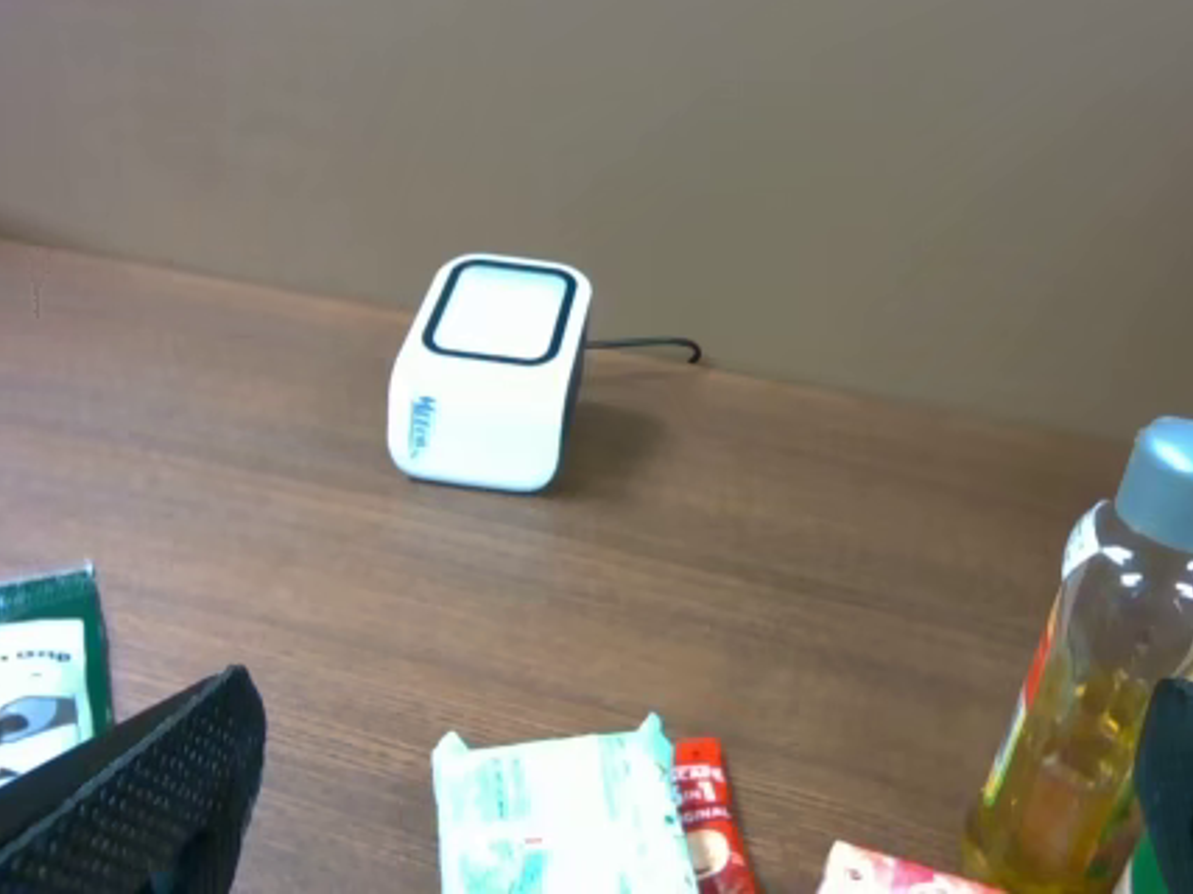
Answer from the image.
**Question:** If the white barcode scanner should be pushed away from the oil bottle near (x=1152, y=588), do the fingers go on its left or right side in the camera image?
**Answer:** Right

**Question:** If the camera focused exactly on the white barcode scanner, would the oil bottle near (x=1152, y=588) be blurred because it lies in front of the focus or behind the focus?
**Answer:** In front of the focus

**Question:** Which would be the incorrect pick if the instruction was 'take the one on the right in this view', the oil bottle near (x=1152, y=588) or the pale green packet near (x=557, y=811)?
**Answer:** The pale green packet

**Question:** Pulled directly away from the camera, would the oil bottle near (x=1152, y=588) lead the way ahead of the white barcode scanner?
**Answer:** No

